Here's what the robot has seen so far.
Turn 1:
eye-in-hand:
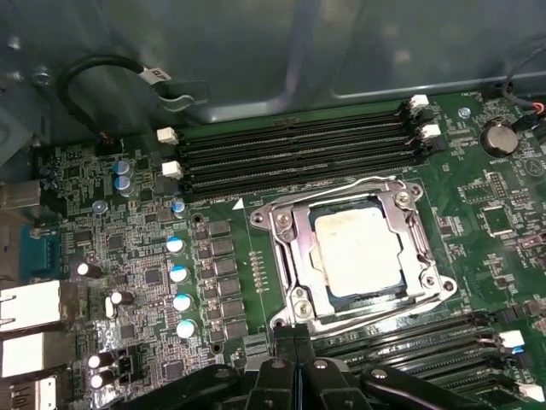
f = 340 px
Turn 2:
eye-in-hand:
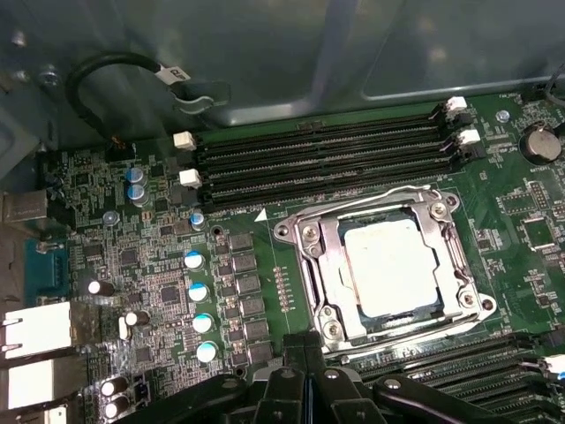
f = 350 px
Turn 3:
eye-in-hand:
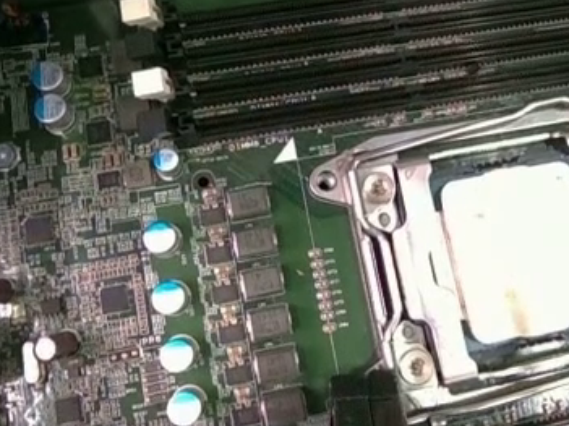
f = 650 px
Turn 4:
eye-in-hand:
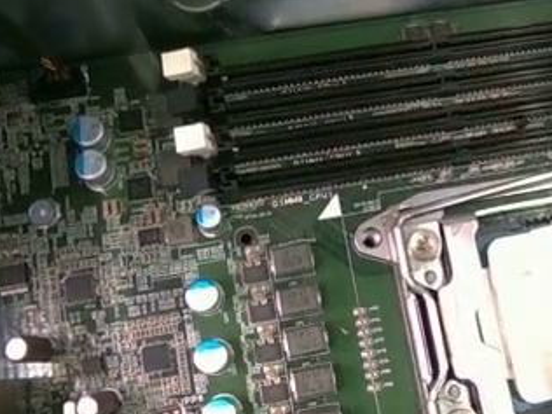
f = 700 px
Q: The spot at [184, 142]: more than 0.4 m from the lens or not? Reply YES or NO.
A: NO
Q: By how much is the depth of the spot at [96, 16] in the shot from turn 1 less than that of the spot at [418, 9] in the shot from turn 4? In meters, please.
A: 0.071 m
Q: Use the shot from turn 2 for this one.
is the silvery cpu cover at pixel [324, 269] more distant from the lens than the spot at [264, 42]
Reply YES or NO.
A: YES
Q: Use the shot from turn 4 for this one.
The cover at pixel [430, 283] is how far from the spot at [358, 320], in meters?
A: 0.021 m
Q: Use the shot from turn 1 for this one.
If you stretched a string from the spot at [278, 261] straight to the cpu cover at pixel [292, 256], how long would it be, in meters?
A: 0.008 m
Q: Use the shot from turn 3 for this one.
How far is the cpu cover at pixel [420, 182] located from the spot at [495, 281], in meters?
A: 0.032 m
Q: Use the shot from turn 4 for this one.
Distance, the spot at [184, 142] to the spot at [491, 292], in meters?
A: 0.086 m
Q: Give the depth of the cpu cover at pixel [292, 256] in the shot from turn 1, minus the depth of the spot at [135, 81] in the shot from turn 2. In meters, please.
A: 0.029 m
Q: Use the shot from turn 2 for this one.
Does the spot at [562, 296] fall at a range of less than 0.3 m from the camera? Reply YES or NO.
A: YES
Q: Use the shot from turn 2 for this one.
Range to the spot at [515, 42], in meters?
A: 0.174 m
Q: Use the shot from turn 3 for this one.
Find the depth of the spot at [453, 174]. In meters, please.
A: 0.172 m
